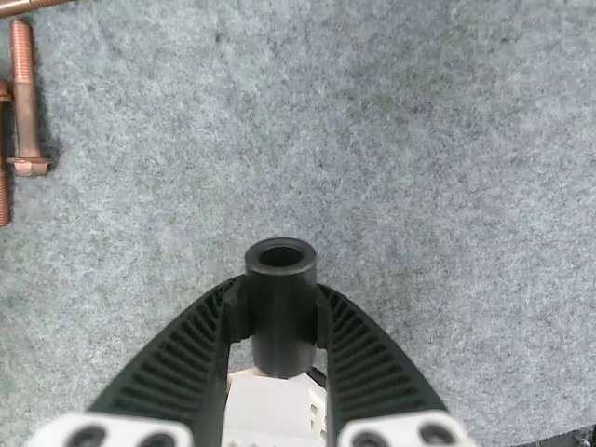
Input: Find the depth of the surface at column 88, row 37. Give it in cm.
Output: 21.3
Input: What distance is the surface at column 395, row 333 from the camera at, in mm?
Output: 249
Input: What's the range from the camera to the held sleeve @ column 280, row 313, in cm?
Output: 11.9
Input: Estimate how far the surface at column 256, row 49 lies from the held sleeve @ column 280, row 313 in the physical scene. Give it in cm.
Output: 15.2
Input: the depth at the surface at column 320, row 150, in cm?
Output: 22.7
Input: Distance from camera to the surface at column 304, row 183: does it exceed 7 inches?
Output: yes
